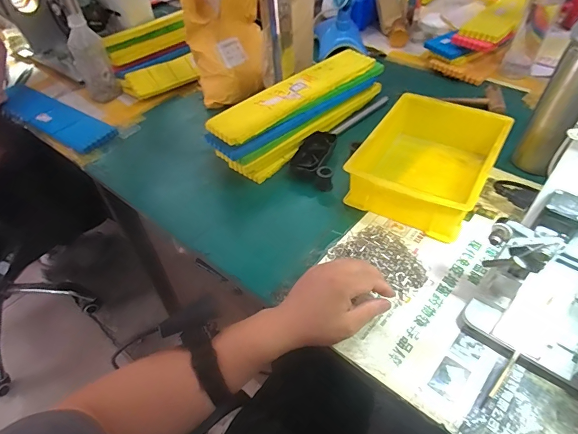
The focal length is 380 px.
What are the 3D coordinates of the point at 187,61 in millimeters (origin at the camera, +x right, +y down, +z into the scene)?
(-224, -339, 877)

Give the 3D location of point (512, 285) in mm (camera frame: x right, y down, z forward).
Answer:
(250, 78, 428)

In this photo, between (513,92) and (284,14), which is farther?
(513,92)

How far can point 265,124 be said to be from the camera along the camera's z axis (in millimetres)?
627

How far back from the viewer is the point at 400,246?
53.3cm

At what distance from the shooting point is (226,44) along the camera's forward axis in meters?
0.76

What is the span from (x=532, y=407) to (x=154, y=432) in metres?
0.39

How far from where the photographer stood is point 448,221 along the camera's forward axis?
51.8 centimetres

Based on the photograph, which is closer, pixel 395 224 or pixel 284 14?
pixel 395 224

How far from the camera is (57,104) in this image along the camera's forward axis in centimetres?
79.1

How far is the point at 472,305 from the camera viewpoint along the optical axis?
449 mm

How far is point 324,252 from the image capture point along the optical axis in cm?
53.3

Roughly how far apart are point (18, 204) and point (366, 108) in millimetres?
900

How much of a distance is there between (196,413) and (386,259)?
0.30 meters

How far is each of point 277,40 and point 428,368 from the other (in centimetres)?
56.1

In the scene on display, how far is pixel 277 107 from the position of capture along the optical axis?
0.65 metres

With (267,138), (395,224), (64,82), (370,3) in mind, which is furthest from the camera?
(370,3)

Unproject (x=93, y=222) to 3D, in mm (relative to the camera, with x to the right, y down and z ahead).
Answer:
(-714, 25, 1383)

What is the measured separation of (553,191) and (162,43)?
827mm

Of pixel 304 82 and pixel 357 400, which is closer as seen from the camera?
pixel 357 400

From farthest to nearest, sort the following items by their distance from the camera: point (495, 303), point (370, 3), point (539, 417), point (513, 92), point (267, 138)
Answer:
point (370, 3)
point (513, 92)
point (267, 138)
point (495, 303)
point (539, 417)

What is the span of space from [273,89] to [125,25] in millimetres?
506

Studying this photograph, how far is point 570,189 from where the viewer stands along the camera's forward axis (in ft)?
1.48
